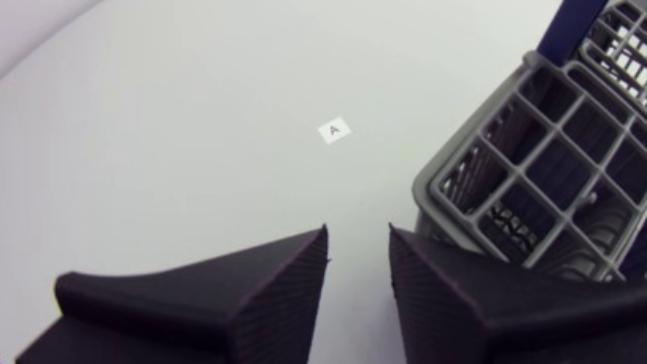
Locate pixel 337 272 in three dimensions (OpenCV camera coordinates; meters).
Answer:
(0.007, 0.051, 0.198)

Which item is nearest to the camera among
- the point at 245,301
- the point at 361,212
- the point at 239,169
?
the point at 245,301

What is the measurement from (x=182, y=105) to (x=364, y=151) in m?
0.151

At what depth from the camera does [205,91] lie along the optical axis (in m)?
0.271

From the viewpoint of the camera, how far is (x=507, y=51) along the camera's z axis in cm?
24.8

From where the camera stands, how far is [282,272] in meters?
0.069

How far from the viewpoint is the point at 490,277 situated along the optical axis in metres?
0.060

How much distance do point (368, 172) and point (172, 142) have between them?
0.147 metres

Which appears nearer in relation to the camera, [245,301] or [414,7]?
[245,301]

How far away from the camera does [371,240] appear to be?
7.98 inches

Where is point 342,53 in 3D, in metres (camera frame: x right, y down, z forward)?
(0.014, -0.100, 0.268)

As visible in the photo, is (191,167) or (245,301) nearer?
(245,301)

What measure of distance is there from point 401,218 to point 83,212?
237 millimetres

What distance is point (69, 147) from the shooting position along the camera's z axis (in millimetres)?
271

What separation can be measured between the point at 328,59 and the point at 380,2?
0.084m

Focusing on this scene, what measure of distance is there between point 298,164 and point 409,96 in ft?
0.298

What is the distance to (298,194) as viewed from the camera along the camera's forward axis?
0.726 ft

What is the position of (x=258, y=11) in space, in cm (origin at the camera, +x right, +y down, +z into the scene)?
(-6.4, -15.7, 30.7)

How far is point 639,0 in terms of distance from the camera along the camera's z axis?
0.232m

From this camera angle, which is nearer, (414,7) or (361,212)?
(361,212)

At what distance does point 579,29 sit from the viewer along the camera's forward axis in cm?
8.5

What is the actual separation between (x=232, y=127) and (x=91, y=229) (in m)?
0.137

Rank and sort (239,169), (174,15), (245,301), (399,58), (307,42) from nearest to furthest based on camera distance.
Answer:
(245,301) → (239,169) → (399,58) → (307,42) → (174,15)
